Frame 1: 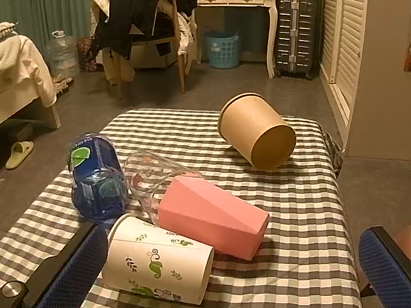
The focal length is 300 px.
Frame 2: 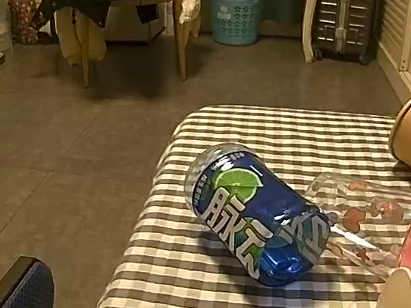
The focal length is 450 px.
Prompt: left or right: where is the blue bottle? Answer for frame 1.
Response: left

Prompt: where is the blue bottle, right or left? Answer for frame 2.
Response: right

